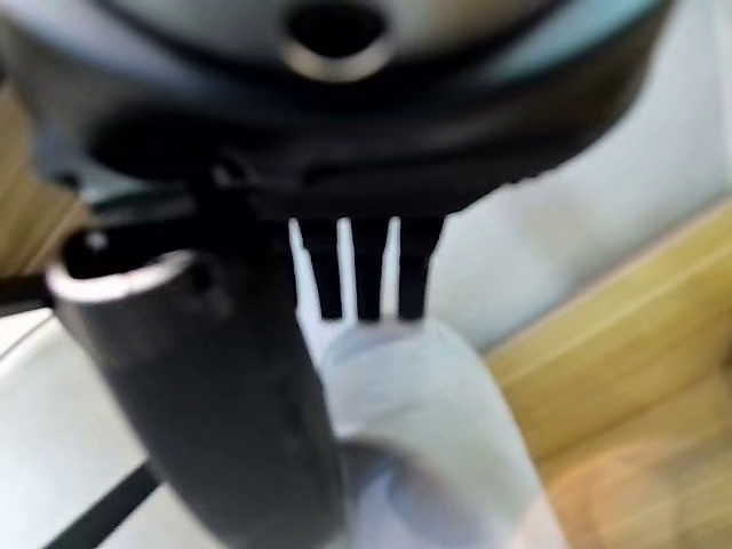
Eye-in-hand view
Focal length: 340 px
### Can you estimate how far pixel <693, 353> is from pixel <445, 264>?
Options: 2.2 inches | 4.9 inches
4.9 inches

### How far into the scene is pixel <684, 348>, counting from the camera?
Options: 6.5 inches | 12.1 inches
6.5 inches

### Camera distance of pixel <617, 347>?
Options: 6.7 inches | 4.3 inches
6.7 inches

